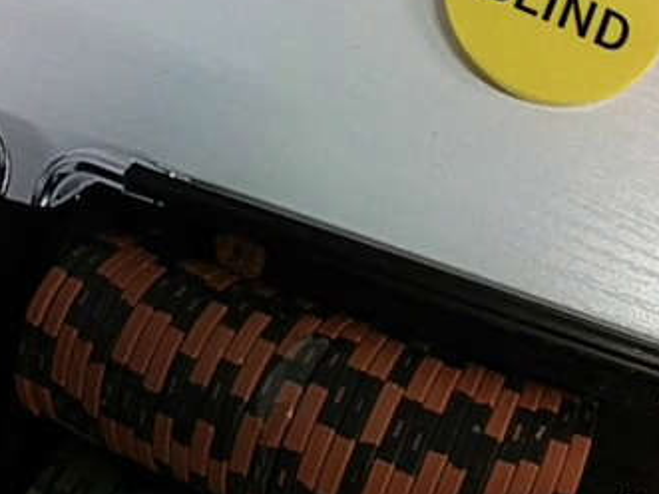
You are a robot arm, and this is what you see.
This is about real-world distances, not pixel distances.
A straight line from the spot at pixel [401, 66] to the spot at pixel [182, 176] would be 5.5 centimeters long.
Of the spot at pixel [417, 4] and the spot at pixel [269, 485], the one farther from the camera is the spot at pixel [417, 4].
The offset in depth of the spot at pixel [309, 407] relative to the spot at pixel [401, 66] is -4.2 centimeters.
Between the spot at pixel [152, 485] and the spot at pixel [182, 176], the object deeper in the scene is the spot at pixel [182, 176].
